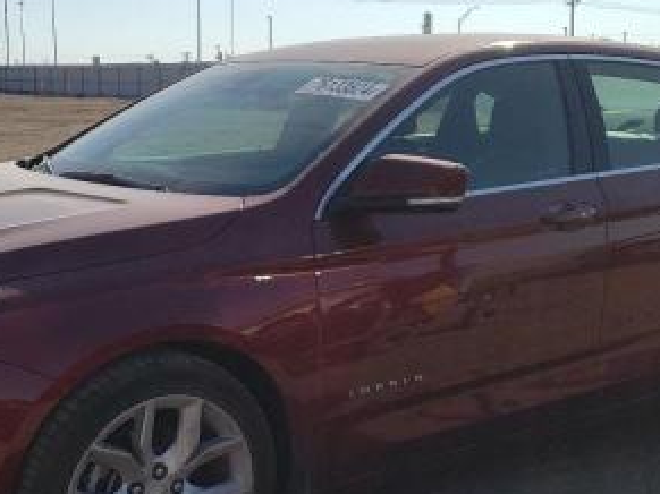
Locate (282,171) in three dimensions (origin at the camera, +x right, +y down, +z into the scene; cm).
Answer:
(-15, -23, 367)

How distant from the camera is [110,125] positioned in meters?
4.67

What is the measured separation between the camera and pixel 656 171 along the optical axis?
4495mm

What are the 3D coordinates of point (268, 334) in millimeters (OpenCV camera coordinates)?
(-175, 249, 3354)

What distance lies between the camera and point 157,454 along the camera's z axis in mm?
3250

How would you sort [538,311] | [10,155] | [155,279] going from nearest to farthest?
1. [155,279]
2. [538,311]
3. [10,155]

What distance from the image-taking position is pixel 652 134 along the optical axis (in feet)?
15.2

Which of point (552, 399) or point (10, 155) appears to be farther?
point (10, 155)

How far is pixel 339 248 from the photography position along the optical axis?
3.53 metres

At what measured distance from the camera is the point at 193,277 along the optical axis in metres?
3.23

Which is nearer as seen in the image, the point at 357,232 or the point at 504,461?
the point at 357,232

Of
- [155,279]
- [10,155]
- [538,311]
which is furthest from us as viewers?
[10,155]

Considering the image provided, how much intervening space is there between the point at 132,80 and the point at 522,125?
189 feet

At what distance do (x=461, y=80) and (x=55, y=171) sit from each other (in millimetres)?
1474

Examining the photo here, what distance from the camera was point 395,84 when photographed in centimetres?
395

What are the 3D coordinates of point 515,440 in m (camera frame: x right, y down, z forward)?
(0.64, 0.67, 4.09)

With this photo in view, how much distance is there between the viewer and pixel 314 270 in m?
3.47

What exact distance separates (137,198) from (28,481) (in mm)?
987

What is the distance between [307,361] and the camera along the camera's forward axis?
3.45 metres

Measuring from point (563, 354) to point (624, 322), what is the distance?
0.33 m

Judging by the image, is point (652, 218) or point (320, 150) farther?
point (652, 218)

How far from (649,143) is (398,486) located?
172 centimetres

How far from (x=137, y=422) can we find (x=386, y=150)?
1230 millimetres
